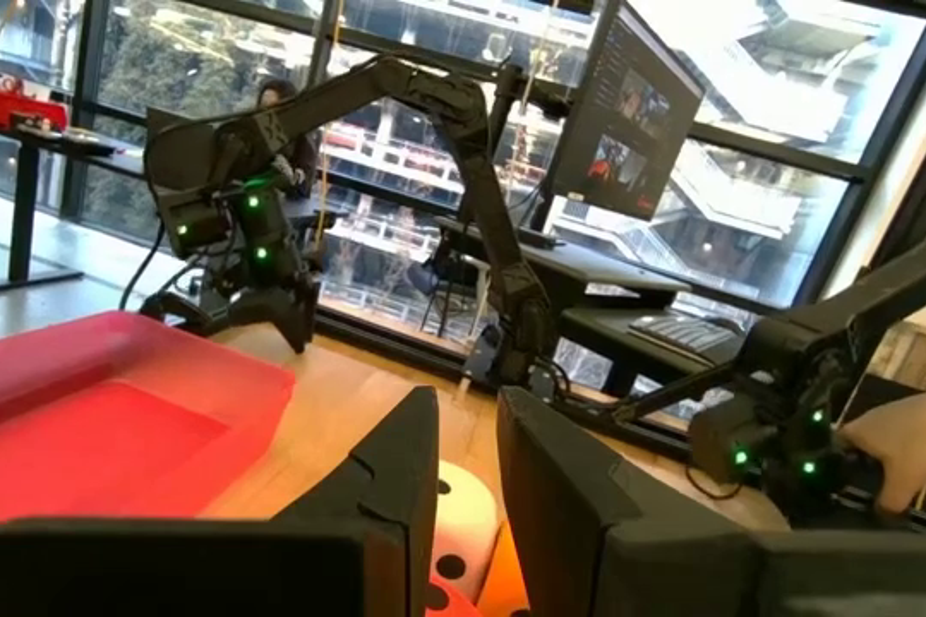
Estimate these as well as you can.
The end effector points straight at the pink die seen at (467,525) after shifting 0.9 inches right and 6.7 inches down.
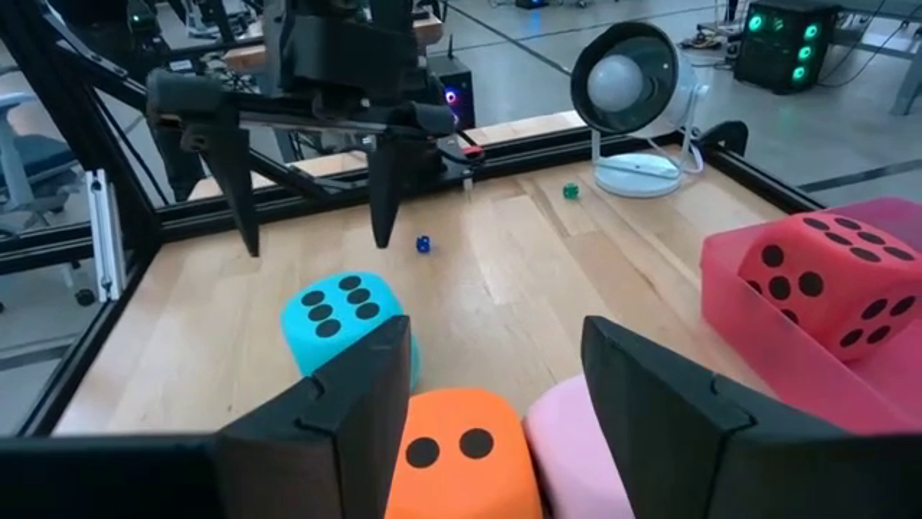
The end effector points straight at the pink die seen at (584,488) after shifting 1.8 inches right and 4.5 inches down.
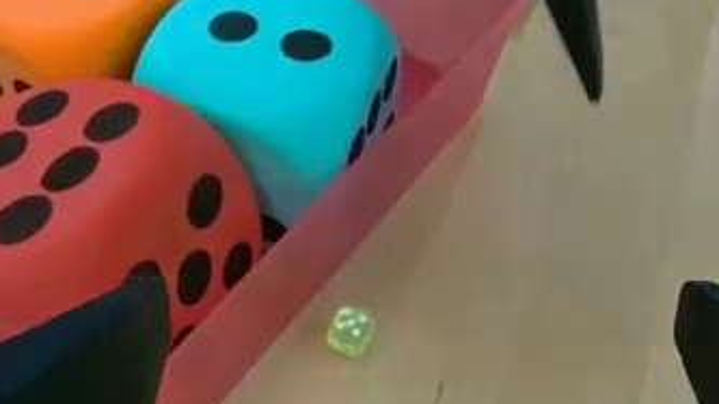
The end effector points straight at the tiny yellow-green die seen at (353,322) after shifting 0.4 inches left and 3.2 inches down.
